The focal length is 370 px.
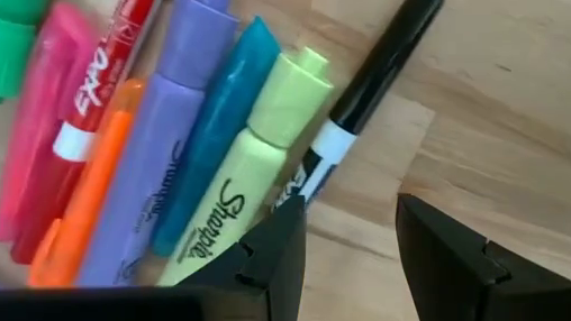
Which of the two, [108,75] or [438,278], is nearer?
[438,278]

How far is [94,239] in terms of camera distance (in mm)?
126

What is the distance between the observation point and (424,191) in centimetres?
11.8

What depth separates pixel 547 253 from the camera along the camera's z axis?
11.8 centimetres

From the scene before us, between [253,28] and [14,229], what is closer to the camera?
[253,28]

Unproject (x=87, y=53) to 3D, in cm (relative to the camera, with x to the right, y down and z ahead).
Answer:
(-6.1, -3.3, 11.8)

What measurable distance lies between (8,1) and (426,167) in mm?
136

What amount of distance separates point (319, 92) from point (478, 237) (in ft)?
0.19

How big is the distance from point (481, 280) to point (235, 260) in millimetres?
43

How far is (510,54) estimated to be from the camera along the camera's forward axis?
102 millimetres

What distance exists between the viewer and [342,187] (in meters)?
0.12

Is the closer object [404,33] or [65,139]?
[404,33]

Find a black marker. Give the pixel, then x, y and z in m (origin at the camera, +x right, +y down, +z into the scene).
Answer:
(372,71), at (0.026, -0.026, 0.104)

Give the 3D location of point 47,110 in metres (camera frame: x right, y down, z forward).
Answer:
(-0.075, -0.016, 0.123)

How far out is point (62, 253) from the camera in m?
0.13

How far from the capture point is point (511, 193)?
11.4 cm

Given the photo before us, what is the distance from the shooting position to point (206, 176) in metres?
0.12

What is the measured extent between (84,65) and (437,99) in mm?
110
